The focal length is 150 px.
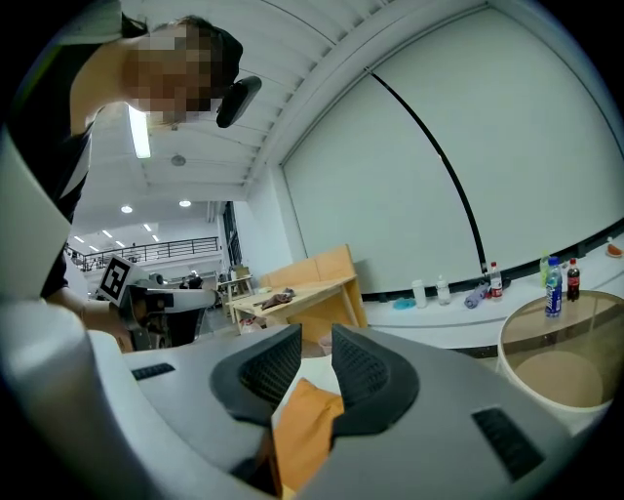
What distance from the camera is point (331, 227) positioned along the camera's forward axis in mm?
1563

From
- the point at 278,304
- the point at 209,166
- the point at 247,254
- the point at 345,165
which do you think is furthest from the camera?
the point at 247,254

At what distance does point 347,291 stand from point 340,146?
4.595 ft

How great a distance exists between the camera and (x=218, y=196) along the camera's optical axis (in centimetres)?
242.8

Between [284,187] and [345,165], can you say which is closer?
[345,165]

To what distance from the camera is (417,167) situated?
844mm

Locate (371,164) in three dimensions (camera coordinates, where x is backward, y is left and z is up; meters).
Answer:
(-1.104, -0.501, 0.743)

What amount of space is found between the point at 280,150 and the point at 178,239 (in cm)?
606.9

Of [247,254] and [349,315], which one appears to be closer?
[349,315]

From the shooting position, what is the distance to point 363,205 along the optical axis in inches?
48.93

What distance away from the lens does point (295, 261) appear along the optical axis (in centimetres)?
183.8

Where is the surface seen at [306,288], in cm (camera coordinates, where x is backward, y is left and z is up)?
(-111.0, 5.5, -29.2)

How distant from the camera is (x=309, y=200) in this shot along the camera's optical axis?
1.755 metres

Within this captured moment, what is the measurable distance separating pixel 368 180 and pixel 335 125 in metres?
0.773

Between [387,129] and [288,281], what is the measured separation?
1.928 m

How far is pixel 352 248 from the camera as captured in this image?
1.399 metres

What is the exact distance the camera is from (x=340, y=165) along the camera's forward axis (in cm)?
134.1

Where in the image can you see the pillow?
[308,430]
